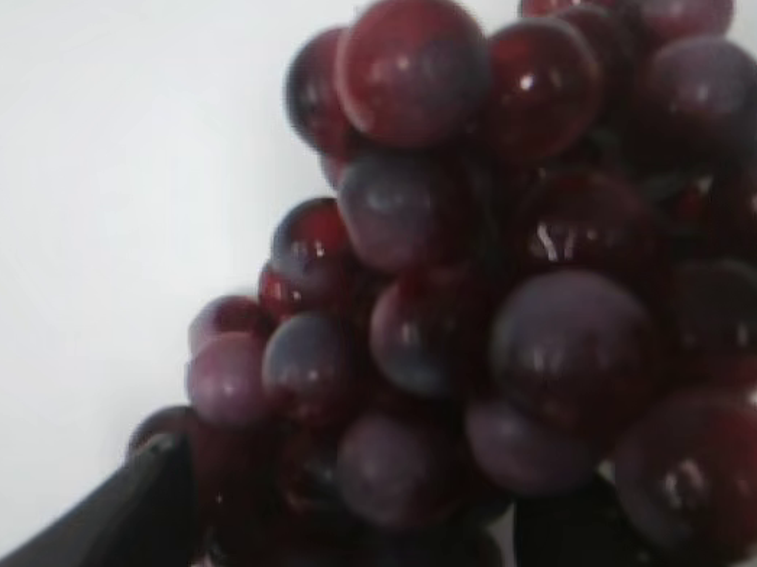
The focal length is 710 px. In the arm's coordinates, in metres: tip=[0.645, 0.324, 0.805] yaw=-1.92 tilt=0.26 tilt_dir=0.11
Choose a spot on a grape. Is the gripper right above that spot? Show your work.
Grape: pixel (708, 469)
Spot straight below the gripper: (353, 504)
Offset right in the picture ~ 0.043 m
Offset up in the picture ~ 0.021 m
Picture right, in the arm's axes = (cos(yaw), sin(yaw)) = (cos(-1.92), sin(-1.92)) = (-0.342, -0.940)
Picture up, in the arm's axes = (-sin(yaw), cos(yaw)) = (0.940, -0.342)
Move = offset right * picture right + offset up * picture up = 0.043 * (-0.342, -0.940) + 0.021 * (0.940, -0.342) = (0.005, -0.048) m
New position = tip + move = (0.645, 0.324) + (0.005, -0.048) = (0.650, 0.276) m
Length of the move = sqrt(0.005**2 + (-0.048)**2) = 0.048 m
Lined up (within 0.02 m)? 0.048 >= 0.02, so no
